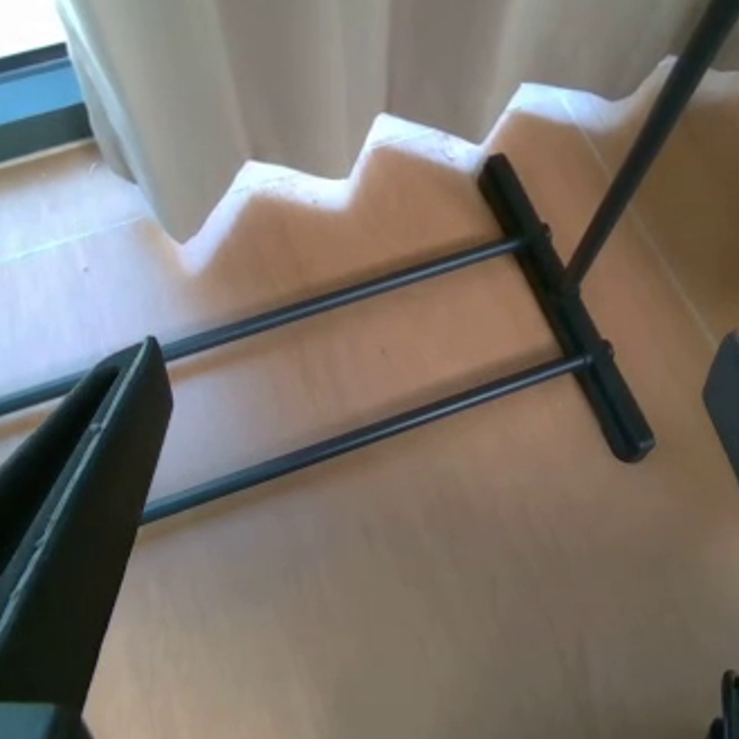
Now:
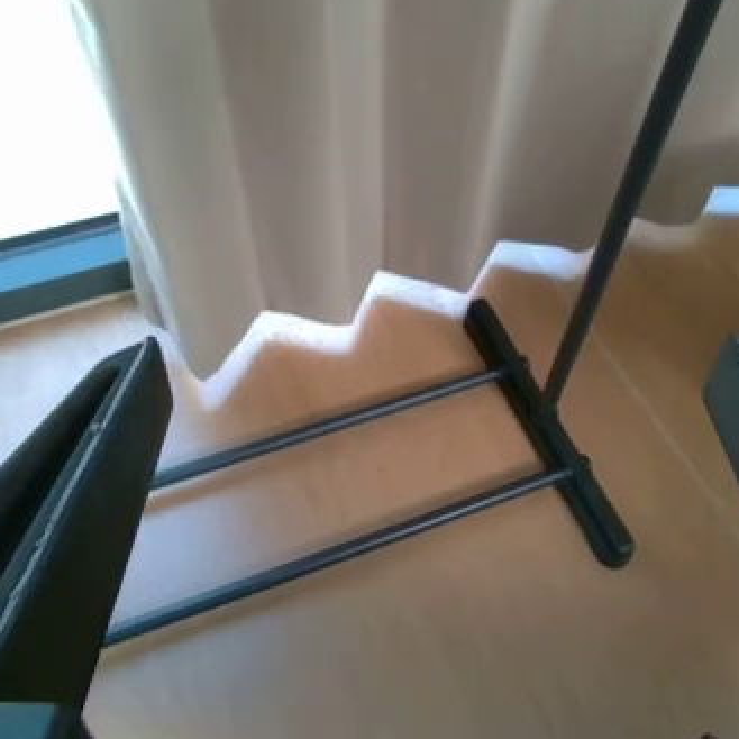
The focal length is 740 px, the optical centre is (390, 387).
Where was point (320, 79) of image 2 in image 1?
out of view
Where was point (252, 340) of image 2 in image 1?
[237, 196]
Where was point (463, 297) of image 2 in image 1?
[478, 149]
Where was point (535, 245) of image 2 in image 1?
[564, 90]
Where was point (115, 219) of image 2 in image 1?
[67, 52]
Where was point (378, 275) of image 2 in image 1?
[380, 120]
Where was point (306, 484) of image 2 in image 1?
[300, 366]
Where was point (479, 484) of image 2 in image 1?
[490, 369]
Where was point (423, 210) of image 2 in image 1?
[437, 45]
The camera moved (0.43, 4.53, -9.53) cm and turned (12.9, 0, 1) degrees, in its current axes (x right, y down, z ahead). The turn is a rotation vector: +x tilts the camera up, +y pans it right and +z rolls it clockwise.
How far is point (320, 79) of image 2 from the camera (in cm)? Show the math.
In image 1: out of view, so can't triangulate
Depth by eye ≈ 72.1 cm
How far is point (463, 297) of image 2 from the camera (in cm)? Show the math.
In image 1: (478, 149)
Lens distortion: small
Without the rotation = (478, 149) rotated by (-12.9, 0, -1) degrees = (472, 322)
Disparity in y = 322 - 297 = 25 px
Pixels from centre = 322 - 387 = -65 px
Depth = (focal length × move down - pixels from centre × move ahead) / disparity = (740 × 4.53 - (-65) × (-9.53)) / 25 = (3352.2 - 619.45) / 25 = 2732.75 / 25 = 109.3 cm
